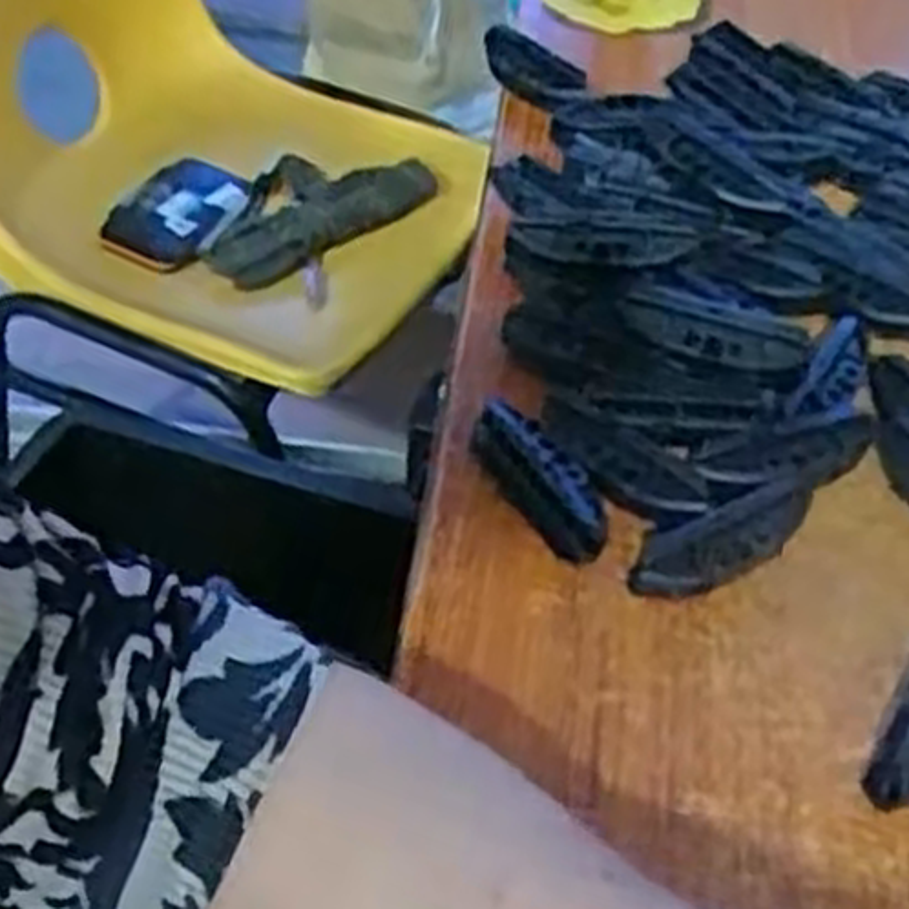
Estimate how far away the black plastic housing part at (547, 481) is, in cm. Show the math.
Edge pixels: (481, 410), (602, 549)
Real size ≈ 6.3 cm
Apparent size = √((602 − 481)² + (549 − 410)²) = 184 px
Focal length ≈ 1400 px
Depth = focal length × real size / apparent size = 1400 × 6.3 / 184 = 47.9 cm
